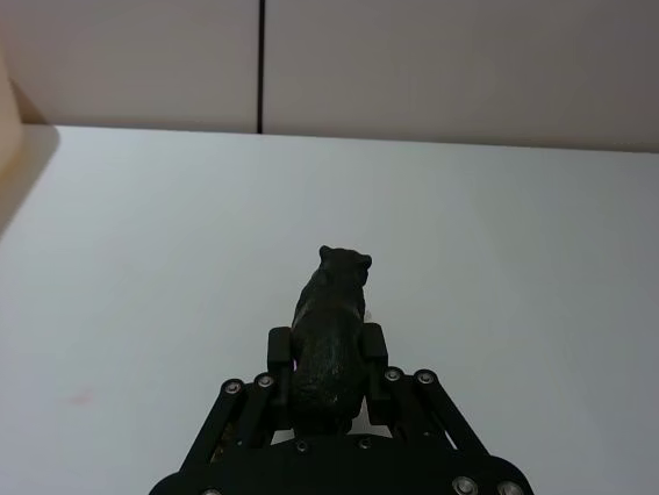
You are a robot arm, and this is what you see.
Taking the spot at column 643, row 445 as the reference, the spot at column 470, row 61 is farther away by 12.3 cm.
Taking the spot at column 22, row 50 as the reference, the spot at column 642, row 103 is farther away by 7.2 cm.
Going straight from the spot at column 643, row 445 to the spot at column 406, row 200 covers 17.5 cm.
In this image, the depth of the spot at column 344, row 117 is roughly 34.3 cm.
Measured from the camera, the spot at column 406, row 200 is 30.0 cm away.
